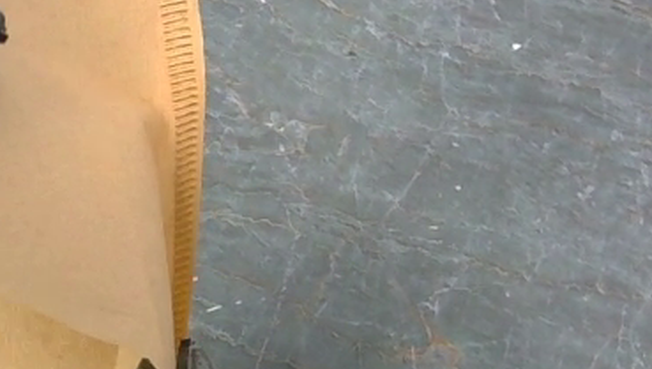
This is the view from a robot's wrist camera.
depth of the point at (336,276) (cm) ... 40.6
the point at (168,69) depth from viewpoint (cm) ... 16.1
the point at (500,66) distance from viewpoint (cm) ... 46.8
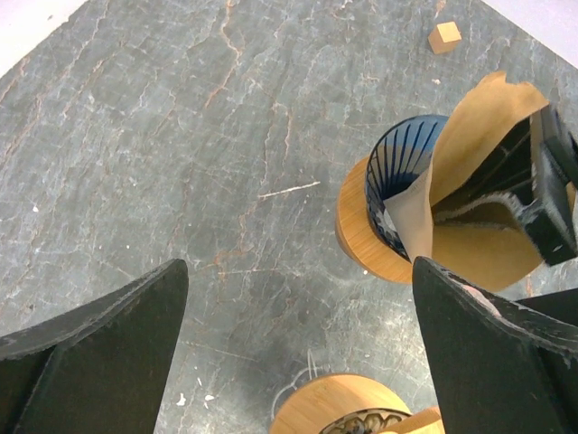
depth of the point at (335,42) (cm) ... 46.9
the point at (471,200) depth from viewpoint (cm) ... 19.8
the point at (235,336) distance from viewpoint (cm) ... 38.3
